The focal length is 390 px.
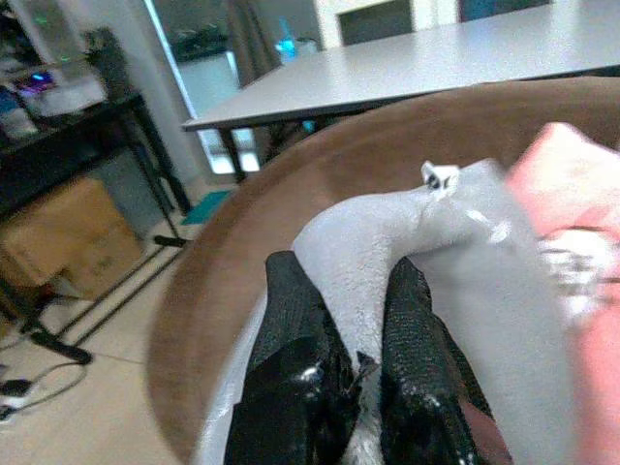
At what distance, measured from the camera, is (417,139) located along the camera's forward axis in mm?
543

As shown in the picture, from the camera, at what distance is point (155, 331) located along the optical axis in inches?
18.70

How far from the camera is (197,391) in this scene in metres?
0.445

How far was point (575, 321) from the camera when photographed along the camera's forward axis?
0.745ft

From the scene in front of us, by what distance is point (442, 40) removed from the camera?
95.6cm

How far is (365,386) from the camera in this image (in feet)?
0.198

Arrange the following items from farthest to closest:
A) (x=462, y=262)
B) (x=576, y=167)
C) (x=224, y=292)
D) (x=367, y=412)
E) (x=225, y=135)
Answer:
(x=225, y=135)
(x=224, y=292)
(x=576, y=167)
(x=462, y=262)
(x=367, y=412)

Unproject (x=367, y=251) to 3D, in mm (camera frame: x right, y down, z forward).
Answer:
(11, 4, 74)

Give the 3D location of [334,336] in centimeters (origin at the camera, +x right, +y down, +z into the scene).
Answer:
(0.4, 1.7, 6.2)

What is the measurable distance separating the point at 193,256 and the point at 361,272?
0.472 metres

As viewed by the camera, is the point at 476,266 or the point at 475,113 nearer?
the point at 476,266

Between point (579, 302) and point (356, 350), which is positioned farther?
point (579, 302)

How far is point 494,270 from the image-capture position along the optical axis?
126 millimetres

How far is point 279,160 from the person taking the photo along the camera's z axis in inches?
23.51

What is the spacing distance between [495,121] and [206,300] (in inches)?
17.00

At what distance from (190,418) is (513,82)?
60.6 cm

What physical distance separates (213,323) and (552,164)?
38.7 centimetres

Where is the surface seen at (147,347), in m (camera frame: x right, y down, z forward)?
(-0.197, 0.144, 0.478)

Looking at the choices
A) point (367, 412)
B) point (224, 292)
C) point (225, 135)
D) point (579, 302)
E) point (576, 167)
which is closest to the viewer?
point (367, 412)

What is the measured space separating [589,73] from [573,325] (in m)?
0.490

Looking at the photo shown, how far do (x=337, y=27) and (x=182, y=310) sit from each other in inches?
43.65

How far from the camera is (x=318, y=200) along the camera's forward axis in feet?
1.788

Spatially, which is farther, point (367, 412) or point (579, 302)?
point (579, 302)
